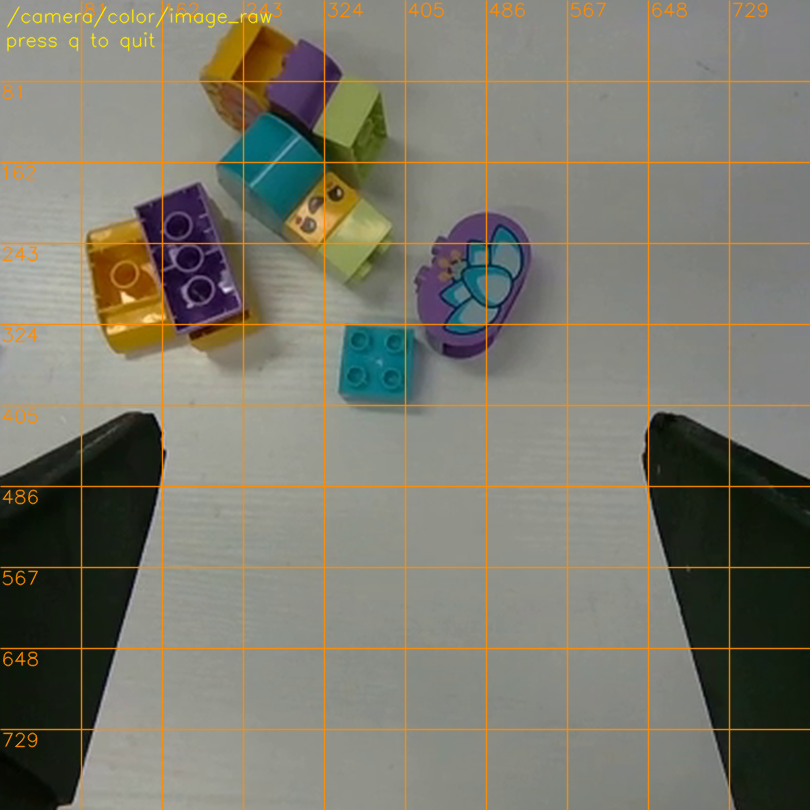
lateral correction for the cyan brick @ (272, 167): left: 55 millimetres
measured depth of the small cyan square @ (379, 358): 362 millimetres
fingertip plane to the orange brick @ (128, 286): 172 millimetres
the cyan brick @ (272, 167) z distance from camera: 343 millimetres
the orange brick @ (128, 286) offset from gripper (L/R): left: 125 millimetres
